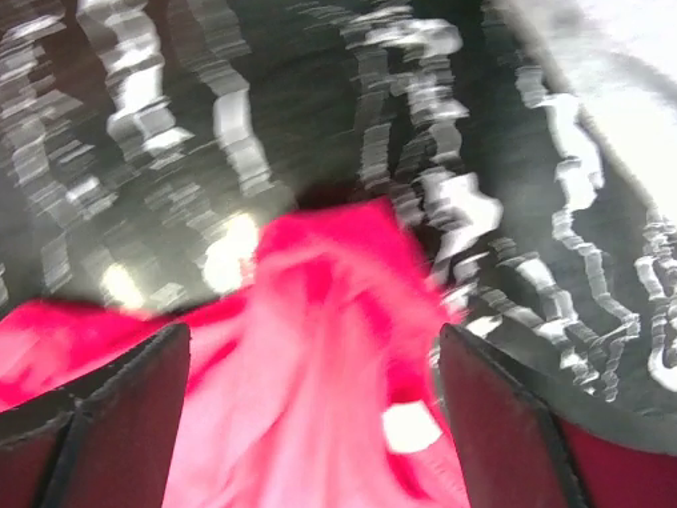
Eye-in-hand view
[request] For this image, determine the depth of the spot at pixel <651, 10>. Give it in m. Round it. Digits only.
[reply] 0.17
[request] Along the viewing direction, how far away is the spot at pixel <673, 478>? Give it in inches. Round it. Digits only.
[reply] 2
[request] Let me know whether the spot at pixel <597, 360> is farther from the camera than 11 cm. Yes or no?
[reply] Yes.
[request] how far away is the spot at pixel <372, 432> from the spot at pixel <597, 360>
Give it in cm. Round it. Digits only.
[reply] 12
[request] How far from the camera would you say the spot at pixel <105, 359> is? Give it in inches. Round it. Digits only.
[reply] 11
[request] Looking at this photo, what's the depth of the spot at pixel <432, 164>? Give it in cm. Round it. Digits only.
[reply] 25
